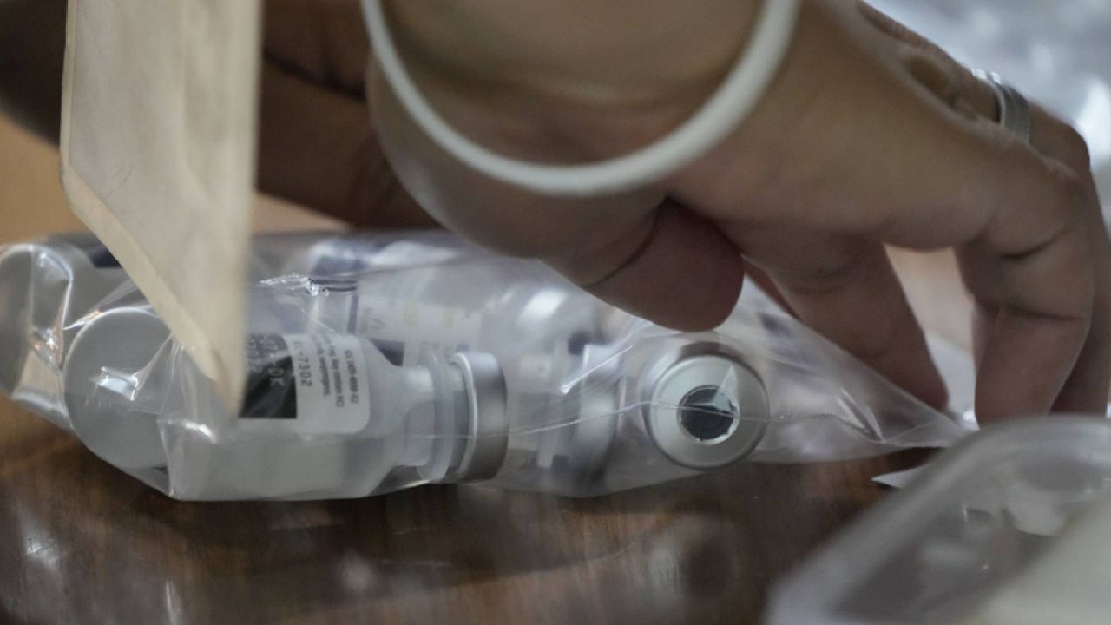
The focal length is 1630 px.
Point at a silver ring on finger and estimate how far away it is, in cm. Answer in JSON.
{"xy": [1008, 105], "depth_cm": 24.3}
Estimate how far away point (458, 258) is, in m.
0.269
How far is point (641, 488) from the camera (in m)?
0.227
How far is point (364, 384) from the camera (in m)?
0.215
